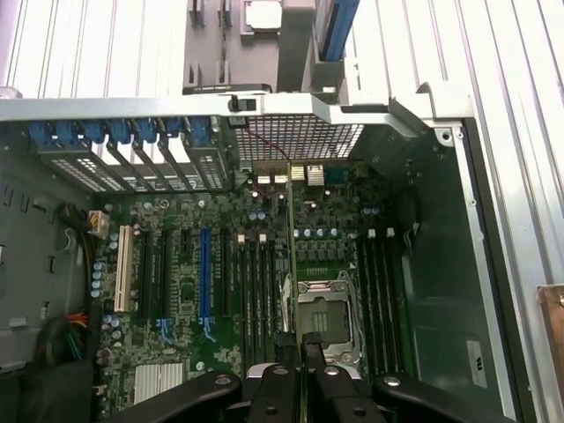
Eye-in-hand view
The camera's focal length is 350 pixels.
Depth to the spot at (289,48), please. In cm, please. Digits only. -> 35
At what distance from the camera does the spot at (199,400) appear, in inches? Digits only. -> 3
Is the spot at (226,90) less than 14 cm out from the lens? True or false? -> False.
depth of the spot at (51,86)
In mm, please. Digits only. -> 426
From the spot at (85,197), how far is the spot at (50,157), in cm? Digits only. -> 9
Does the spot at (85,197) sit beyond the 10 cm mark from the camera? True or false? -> True.
